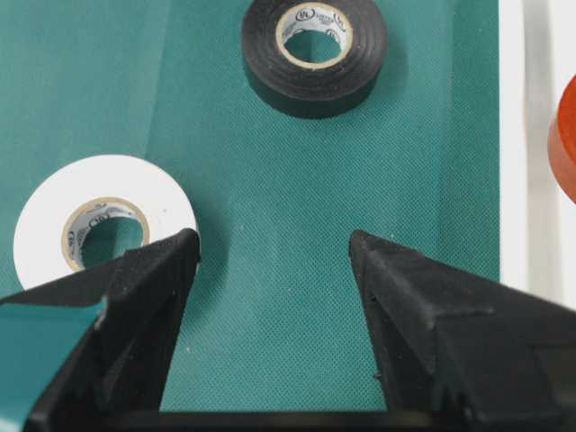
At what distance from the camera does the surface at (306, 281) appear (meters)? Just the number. 0.261
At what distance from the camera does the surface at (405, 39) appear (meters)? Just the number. 0.299
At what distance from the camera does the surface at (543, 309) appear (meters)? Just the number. 0.093
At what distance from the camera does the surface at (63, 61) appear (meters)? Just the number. 0.292
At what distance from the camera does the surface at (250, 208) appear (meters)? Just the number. 0.270
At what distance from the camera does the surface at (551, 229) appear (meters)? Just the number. 0.268
